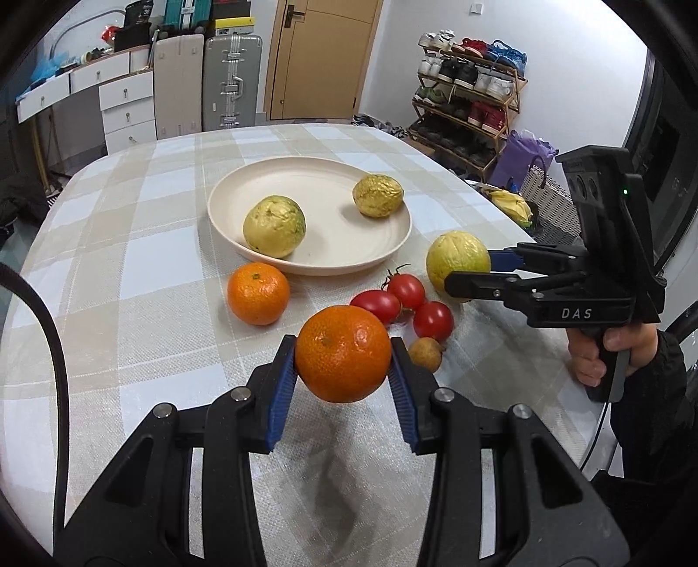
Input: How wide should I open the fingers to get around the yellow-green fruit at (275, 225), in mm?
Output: 47 mm
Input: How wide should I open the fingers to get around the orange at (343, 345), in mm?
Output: 38 mm
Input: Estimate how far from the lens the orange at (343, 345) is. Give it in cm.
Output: 9.5 cm
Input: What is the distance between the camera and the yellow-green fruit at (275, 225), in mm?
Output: 181 mm
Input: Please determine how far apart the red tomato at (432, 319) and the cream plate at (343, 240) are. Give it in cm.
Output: 11.3 cm
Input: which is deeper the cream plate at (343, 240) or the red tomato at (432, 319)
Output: the cream plate
